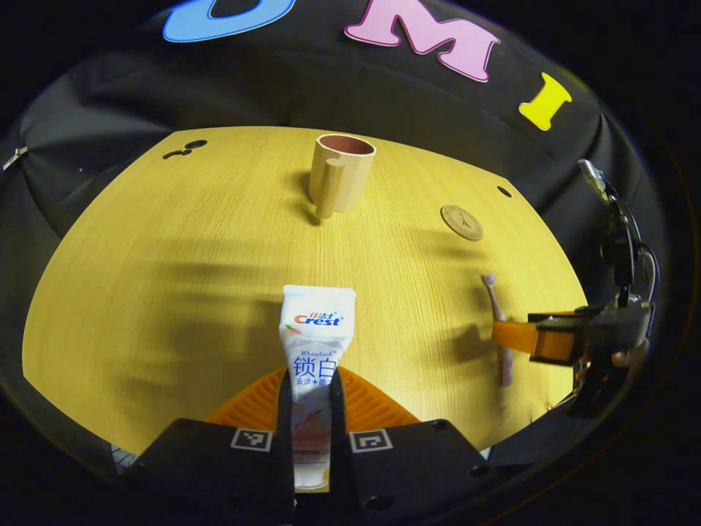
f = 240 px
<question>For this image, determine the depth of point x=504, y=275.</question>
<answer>12.8 inches</answer>
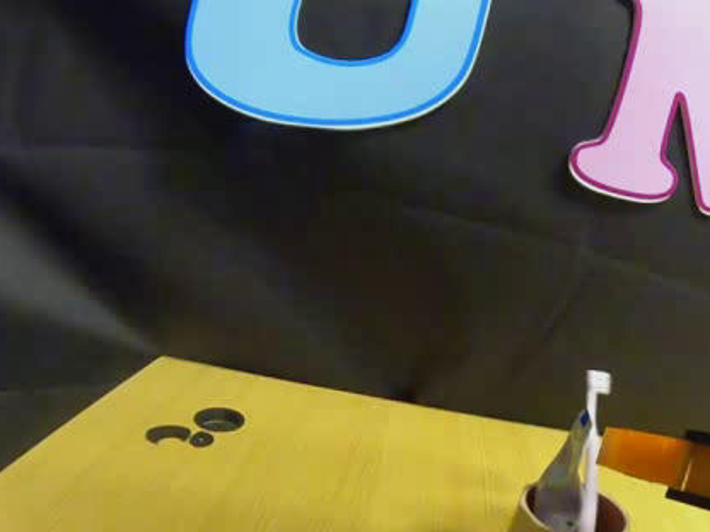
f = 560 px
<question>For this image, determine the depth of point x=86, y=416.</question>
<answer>19.5 inches</answer>
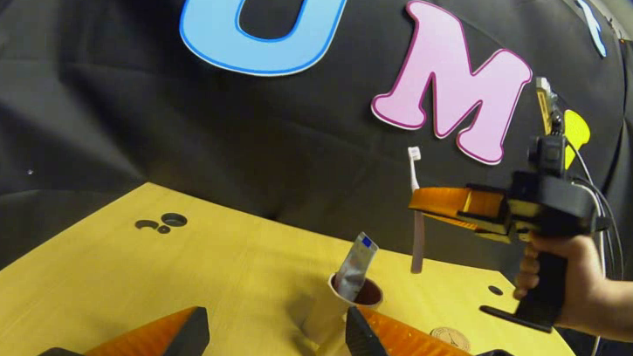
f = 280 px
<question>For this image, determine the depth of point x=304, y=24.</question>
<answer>16.6 inches</answer>
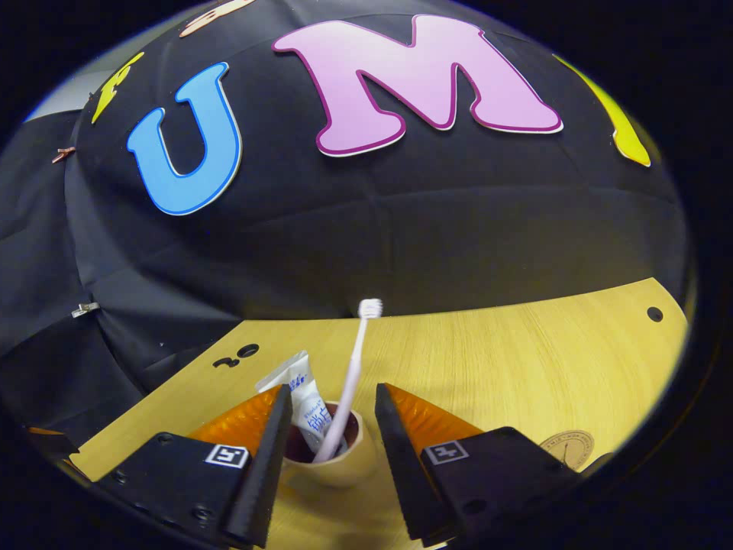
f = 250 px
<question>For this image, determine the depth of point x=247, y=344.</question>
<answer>17.6 inches</answer>
